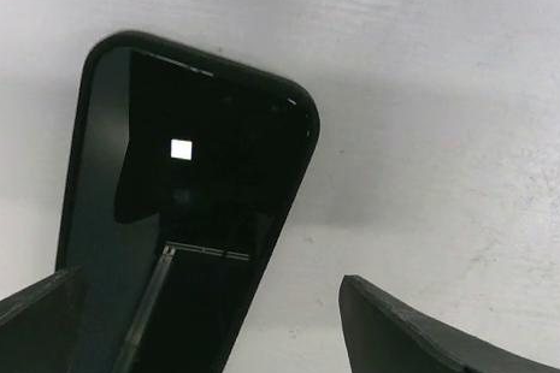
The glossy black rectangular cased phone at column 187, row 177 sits 0.04 metres from the gripper's fingertips.
